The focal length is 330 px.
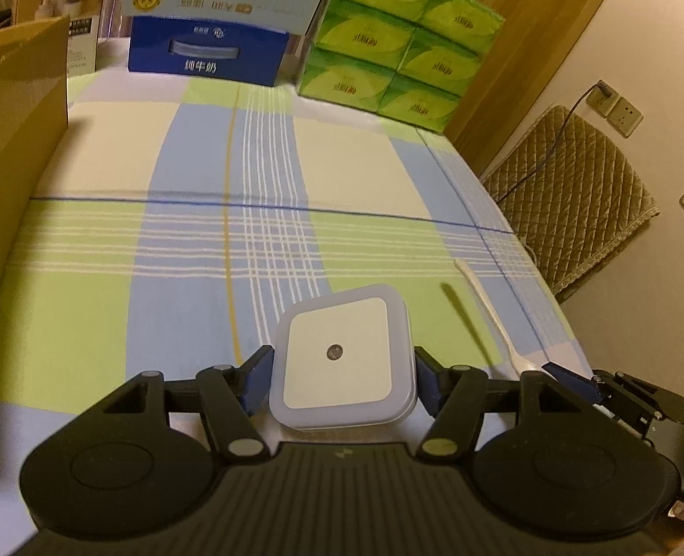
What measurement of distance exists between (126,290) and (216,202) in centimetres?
10.7

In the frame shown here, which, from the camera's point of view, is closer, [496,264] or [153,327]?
[153,327]

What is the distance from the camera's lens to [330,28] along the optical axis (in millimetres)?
351

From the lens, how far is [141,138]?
0.871 ft

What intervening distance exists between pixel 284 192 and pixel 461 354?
21.1 centimetres

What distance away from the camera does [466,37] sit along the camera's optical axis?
1.241ft

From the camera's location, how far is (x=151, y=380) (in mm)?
84

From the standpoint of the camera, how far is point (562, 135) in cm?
67.5

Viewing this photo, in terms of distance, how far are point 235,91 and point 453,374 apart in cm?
43.2

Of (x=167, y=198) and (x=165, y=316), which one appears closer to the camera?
(x=165, y=316)

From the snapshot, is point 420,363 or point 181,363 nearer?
point 420,363

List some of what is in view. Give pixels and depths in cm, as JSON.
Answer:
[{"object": "square white plug-in night light", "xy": [342, 355], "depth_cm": 13.5}]

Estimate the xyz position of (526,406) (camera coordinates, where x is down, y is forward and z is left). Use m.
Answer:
(0.033, 0.071, -0.047)

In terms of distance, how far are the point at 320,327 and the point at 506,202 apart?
2.883ft

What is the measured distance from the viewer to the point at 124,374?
0.154 meters

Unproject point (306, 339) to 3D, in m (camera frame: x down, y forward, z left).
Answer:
(0.028, 0.147, 0.016)

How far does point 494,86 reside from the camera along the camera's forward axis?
71.3cm

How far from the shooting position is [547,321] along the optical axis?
0.337 meters
